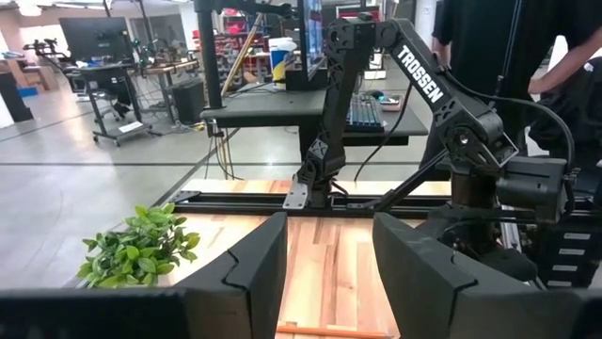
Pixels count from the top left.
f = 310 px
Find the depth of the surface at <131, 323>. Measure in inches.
1.4
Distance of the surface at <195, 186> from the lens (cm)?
84.9
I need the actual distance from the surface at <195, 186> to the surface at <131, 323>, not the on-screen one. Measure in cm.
86.1
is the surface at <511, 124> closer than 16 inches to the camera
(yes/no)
no
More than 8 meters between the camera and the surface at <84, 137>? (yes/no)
no
